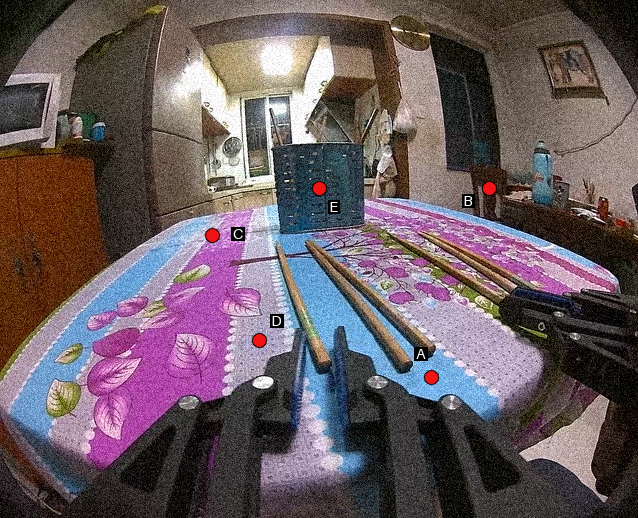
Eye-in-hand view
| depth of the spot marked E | 36 centimetres |
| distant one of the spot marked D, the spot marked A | the spot marked D |
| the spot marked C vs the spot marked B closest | the spot marked C |
